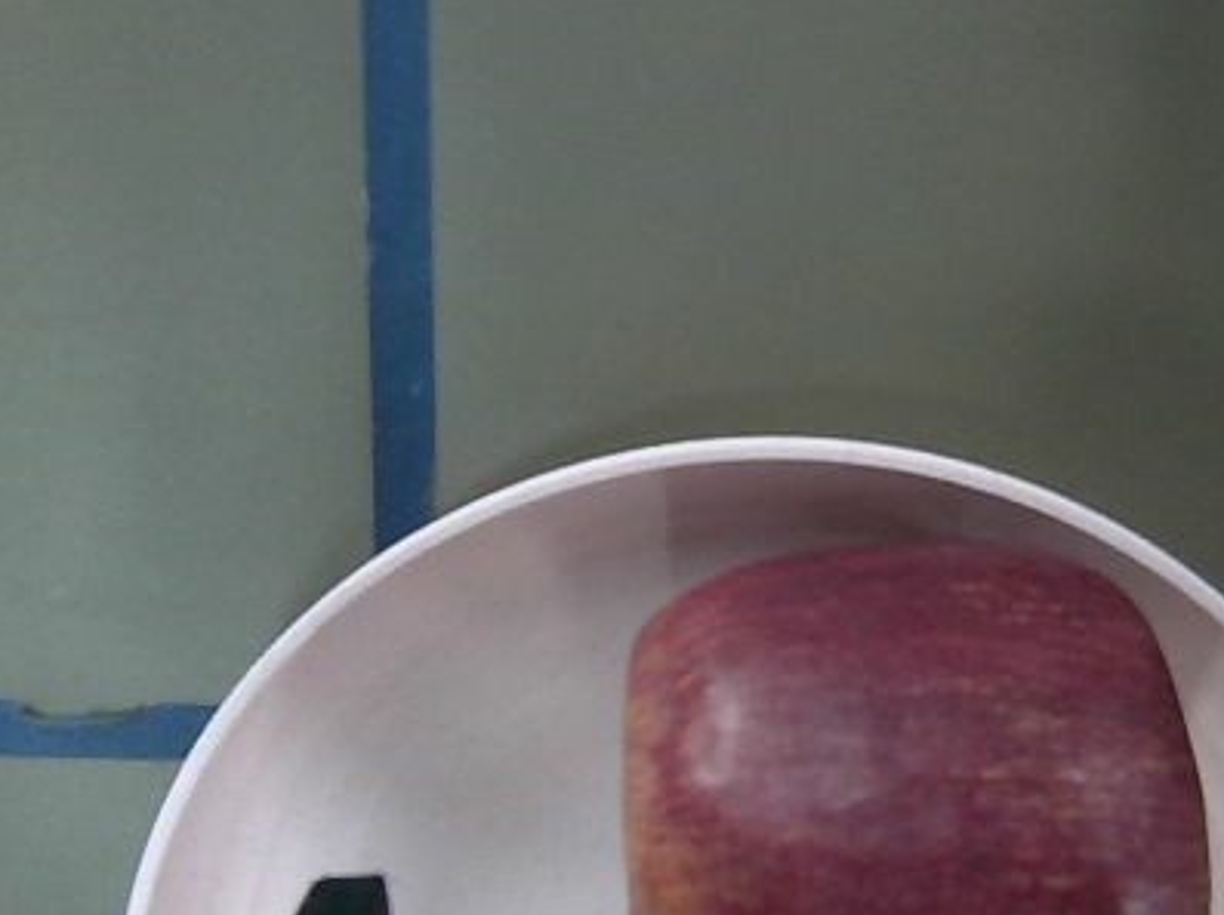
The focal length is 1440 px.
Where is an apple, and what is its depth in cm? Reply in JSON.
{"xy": [920, 861], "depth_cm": 15.3}
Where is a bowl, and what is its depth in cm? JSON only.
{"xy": [427, 731], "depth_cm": 22.3}
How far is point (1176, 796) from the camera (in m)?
0.159
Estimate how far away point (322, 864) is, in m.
0.226
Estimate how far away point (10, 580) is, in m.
0.230
